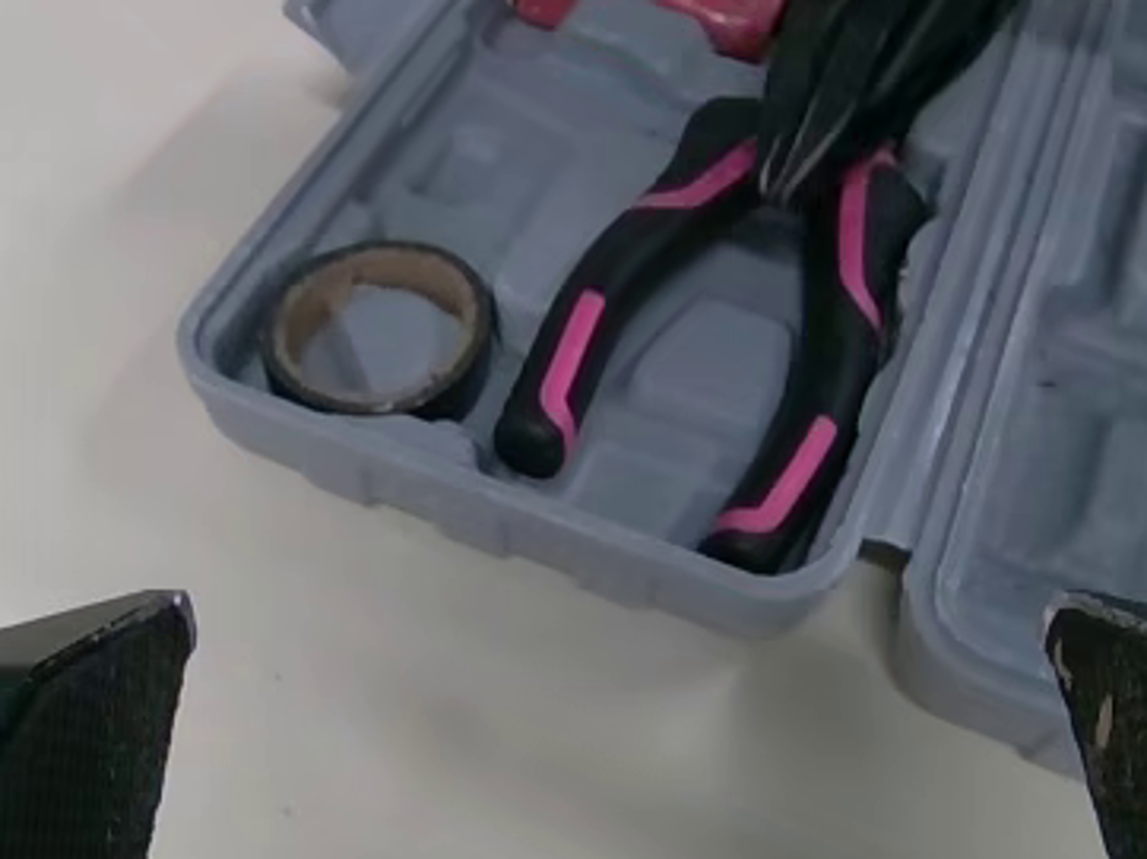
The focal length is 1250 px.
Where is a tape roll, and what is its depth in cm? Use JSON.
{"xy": [324, 286], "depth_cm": 24.1}
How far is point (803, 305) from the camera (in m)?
0.231
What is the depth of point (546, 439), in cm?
21.1
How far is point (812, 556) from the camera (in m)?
0.201
